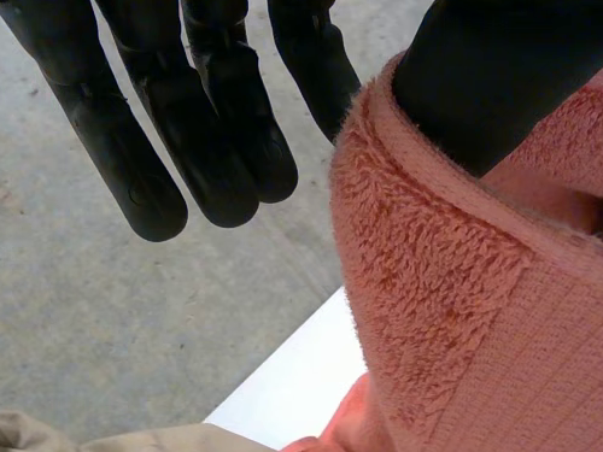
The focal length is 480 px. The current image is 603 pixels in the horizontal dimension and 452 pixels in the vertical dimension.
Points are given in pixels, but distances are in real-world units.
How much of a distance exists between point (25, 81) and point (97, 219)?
203mm

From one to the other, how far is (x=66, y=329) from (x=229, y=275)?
0.228 m

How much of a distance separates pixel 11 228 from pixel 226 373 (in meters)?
0.348

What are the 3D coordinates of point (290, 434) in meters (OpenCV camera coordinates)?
(-0.012, 0.209, 0.469)

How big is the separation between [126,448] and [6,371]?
0.320 meters

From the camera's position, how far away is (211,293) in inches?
26.65

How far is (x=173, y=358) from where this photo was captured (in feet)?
2.140

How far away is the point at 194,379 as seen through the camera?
26.03 inches

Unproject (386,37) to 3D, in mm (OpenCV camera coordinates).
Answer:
(143, -317, 805)

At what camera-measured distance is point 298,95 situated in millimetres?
742

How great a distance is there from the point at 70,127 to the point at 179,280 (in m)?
0.254

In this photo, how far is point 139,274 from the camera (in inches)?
25.34

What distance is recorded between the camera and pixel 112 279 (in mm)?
631

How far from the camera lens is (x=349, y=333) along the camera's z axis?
578 mm

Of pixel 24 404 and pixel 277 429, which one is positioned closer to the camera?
pixel 277 429

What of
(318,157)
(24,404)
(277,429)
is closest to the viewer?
(277,429)

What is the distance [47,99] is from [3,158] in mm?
97

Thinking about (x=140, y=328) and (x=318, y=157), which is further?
(x=318, y=157)

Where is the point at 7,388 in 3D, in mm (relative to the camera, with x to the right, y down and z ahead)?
(-373, 207, 579)

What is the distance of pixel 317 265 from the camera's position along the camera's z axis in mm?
737

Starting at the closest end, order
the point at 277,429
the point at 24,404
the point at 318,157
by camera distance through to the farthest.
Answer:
the point at 277,429 → the point at 24,404 → the point at 318,157

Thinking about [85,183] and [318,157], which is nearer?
[85,183]

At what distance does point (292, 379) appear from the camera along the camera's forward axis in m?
0.578
